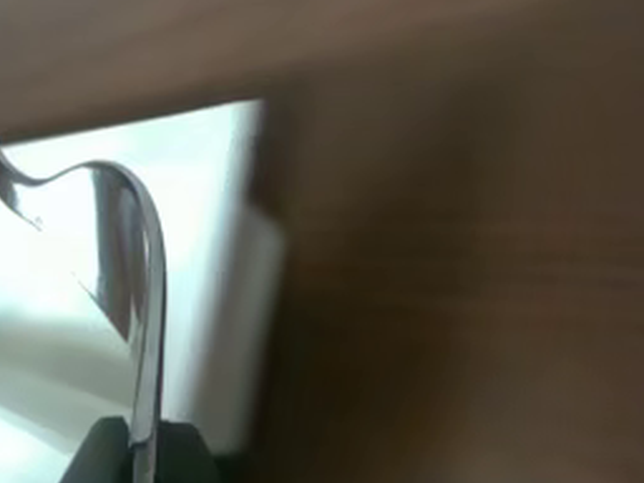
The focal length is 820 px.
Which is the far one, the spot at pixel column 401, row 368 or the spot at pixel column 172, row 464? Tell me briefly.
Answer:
My answer is the spot at pixel column 401, row 368.
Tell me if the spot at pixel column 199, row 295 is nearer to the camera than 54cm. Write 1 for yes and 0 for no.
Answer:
1
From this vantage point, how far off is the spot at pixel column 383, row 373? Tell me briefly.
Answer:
Estimated at 25.6cm.
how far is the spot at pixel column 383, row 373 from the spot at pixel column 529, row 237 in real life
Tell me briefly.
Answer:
roughly 5.8cm
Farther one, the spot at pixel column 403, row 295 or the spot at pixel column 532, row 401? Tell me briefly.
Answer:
The spot at pixel column 403, row 295, I'd say.
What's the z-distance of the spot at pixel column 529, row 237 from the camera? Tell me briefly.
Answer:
That's 23.8cm.
